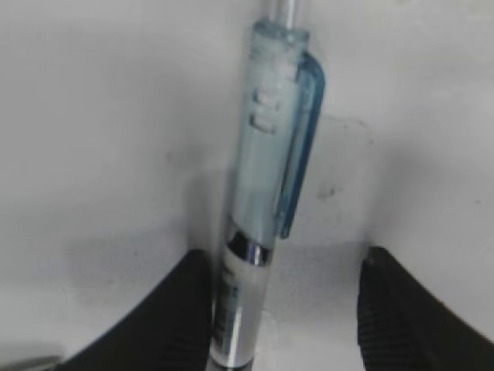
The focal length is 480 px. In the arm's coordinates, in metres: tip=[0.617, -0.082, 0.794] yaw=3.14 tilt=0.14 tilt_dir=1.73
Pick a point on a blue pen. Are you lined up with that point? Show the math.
Blue pen: at (285, 85)
Going straight down, the gripper lands at: (281, 262)
Error right in the picture ≈ 0.001 m
Error up in the picture ≈ 0.049 m
Picture right, in the arm's axes = (cos(yaw), sin(yaw)) = (cos(3.14), sin(3.14)) = (-1.000, 0.002)
Picture up, in the arm's axes = (-sin(yaw), cos(yaw)) = (-0.002, -1.000)
Move = error right * picture right + error up * picture up = 0.001 * (-1.000, 0.002) + 0.049 * (-0.002, -1.000) = (-0.001, -0.049) m
New position = tip + move = (0.617, -0.082) + (-0.001, -0.049) = (0.616, -0.131) m
Distance to move = sqrt((-0.001)^2 + (-0.049)^2) = 0.049 m
Lined up (within 0.02 m)? 0.049 >= 0.02, so no
